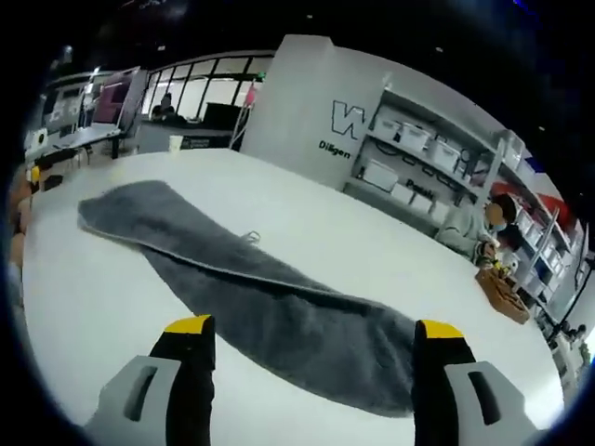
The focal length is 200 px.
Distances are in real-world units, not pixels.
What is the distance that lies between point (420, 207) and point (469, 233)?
3.703 feet

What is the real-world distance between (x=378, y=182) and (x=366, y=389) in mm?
2197

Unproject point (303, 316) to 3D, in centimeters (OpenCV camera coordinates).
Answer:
(-0.6, 11.1, 24.1)

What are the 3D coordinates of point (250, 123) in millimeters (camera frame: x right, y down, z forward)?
(-878, -1655, 2582)

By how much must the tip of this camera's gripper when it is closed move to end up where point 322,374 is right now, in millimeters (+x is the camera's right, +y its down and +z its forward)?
(4, 102, 46)

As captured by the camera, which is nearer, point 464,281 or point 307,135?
point 464,281

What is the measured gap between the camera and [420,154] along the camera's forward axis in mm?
1618

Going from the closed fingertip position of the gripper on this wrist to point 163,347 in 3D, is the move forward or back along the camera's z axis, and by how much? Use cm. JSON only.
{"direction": "back", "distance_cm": 6.3}

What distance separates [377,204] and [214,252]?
8.139 feet

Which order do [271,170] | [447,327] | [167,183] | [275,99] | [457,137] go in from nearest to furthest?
[447,327], [167,183], [271,170], [457,137], [275,99]

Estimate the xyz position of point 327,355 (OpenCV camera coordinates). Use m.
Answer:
(0.023, 0.146, 0.198)

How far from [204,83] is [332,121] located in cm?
345.9

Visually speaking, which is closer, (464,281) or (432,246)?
(464,281)

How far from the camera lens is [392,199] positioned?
6.593 ft

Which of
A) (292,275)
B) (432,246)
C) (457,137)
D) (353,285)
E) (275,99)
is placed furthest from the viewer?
(275,99)

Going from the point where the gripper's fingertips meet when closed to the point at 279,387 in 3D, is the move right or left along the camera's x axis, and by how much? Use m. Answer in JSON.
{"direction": "left", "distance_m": 0.041}

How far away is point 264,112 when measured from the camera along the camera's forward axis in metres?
2.486

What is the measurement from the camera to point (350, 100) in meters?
2.179

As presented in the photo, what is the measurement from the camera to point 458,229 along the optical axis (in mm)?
1038

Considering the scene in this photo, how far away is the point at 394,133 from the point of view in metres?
1.796

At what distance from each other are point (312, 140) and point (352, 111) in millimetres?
705

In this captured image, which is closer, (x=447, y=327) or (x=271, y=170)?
(x=447, y=327)

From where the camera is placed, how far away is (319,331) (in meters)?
0.226

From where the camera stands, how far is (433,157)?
1.599 metres

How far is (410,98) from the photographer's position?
1474 mm

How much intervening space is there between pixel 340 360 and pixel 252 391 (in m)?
0.108

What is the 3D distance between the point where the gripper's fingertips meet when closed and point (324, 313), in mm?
141
